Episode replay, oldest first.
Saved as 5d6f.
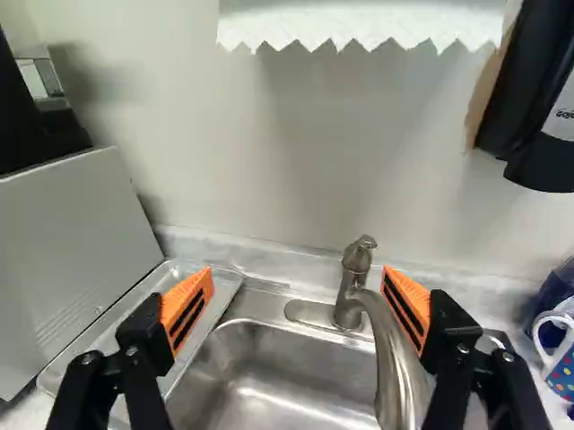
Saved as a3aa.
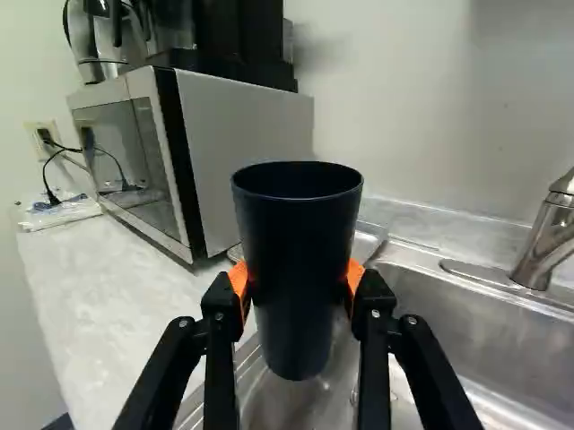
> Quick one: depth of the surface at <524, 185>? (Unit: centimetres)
~40.3 cm
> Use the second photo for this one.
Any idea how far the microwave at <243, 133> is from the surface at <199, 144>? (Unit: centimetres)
~9.0 cm
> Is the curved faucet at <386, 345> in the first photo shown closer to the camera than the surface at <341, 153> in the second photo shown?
yep
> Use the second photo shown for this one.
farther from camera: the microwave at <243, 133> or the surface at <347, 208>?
the microwave at <243, 133>
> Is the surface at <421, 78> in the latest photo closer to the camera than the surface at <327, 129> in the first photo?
nope
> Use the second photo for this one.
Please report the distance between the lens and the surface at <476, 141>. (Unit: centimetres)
~42.5 cm
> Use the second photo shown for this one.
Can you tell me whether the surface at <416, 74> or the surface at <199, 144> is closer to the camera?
the surface at <199, 144>
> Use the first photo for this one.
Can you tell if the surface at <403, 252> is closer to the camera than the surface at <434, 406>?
nope
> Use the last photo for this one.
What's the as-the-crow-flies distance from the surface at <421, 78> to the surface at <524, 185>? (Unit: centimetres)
~29.5 cm
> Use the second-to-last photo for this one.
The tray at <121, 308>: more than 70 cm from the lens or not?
nope
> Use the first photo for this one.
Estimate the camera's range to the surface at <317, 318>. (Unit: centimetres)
~44.6 cm
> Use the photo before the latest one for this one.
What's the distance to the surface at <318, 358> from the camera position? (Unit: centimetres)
~44.2 cm
